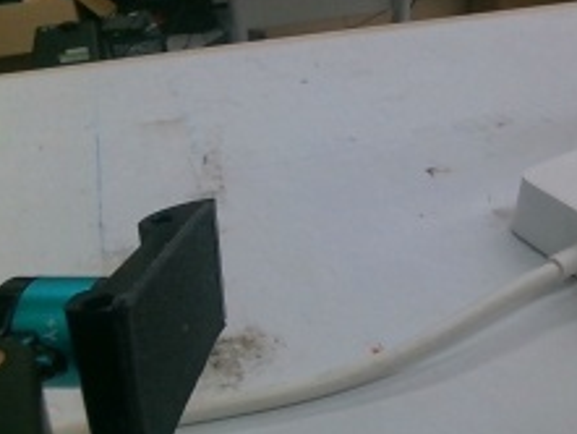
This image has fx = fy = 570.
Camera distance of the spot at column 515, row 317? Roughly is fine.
21 cm
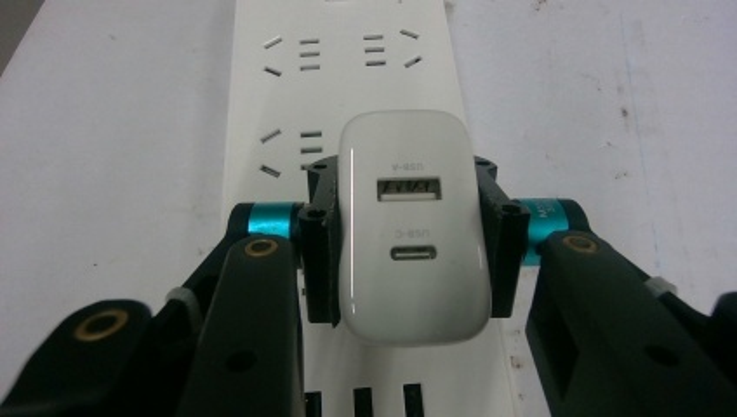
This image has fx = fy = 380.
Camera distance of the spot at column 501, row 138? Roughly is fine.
17 cm
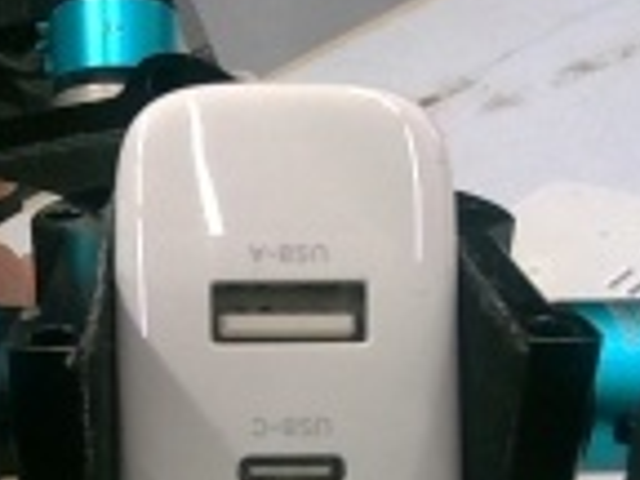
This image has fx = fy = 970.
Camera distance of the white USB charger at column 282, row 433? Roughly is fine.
9 cm
